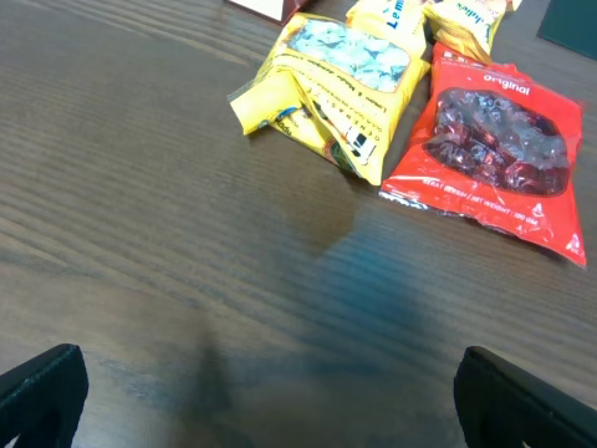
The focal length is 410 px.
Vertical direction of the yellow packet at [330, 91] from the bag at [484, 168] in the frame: up
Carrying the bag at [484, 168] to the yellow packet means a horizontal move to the left in the frame.
